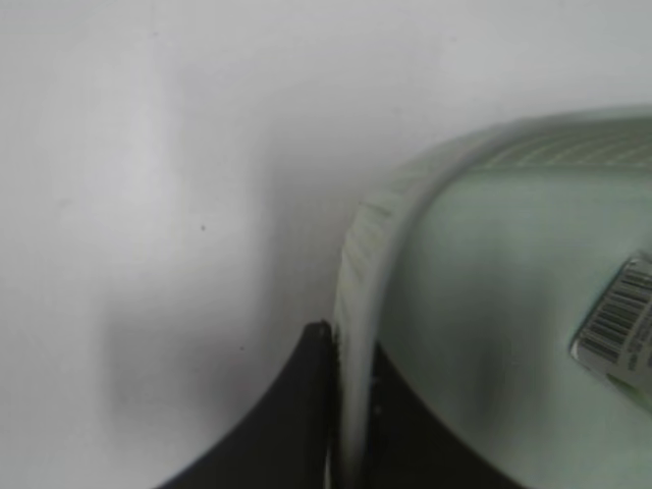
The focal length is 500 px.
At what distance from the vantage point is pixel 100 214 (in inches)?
6.49

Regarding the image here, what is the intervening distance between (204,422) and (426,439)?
0.124 meters

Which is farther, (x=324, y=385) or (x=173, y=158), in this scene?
(x=173, y=158)

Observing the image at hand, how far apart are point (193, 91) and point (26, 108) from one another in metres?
0.052

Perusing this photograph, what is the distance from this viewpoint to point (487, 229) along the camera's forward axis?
0.564ft

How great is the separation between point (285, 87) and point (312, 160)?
0.084 ft

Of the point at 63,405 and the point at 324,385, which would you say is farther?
the point at 63,405

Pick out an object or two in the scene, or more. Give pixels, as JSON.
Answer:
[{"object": "milk", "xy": [620, 326]}]

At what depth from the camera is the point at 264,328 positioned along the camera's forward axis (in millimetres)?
175

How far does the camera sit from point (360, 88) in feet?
0.550

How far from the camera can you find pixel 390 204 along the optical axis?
0.171 metres

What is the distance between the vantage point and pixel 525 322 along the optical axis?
0.177m

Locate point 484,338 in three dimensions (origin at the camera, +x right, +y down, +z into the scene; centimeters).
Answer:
(5.5, 3.8, 17.6)

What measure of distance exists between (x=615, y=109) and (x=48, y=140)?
0.191m

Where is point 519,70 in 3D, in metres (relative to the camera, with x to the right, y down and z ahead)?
(0.065, -0.055, 0.172)

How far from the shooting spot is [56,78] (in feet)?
0.521

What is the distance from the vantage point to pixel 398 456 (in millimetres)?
68

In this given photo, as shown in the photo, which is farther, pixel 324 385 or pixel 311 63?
pixel 311 63
